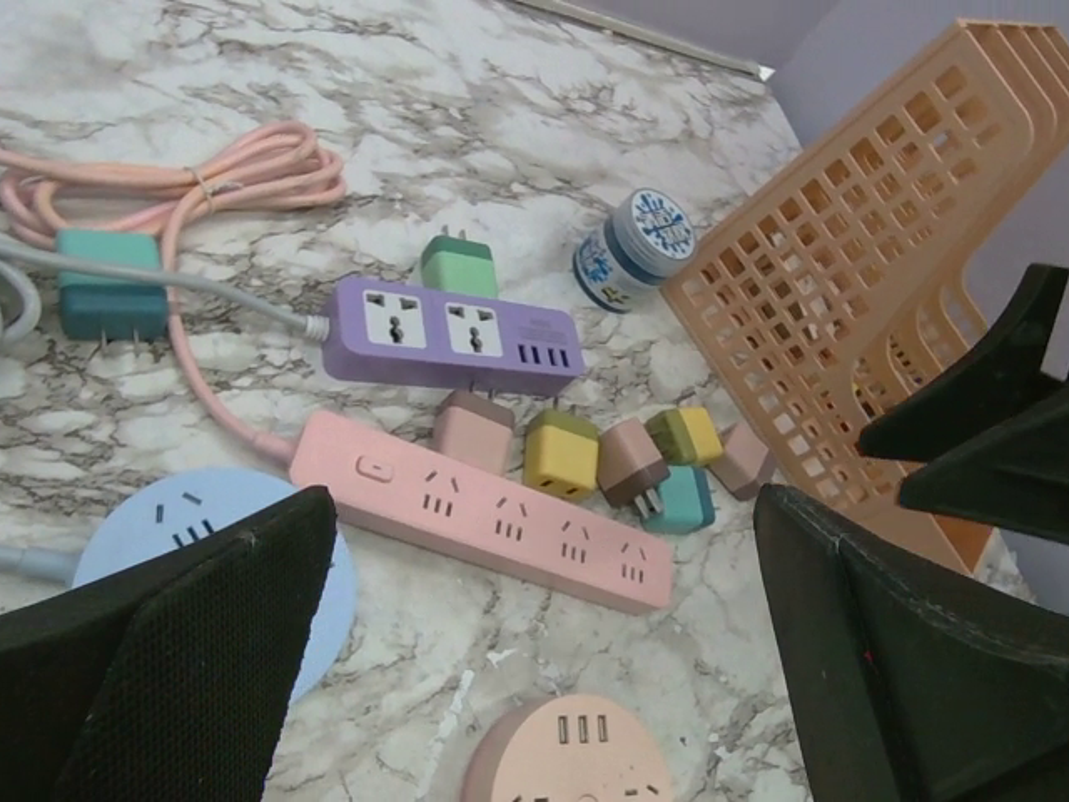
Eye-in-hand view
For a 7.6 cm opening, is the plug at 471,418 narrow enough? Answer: yes
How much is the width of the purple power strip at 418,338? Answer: 5.5 cm
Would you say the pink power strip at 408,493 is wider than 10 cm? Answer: no
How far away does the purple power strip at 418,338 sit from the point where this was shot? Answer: 40.3 cm
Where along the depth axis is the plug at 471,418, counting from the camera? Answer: 40.6 cm
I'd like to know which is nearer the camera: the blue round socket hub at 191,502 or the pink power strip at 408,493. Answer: the blue round socket hub
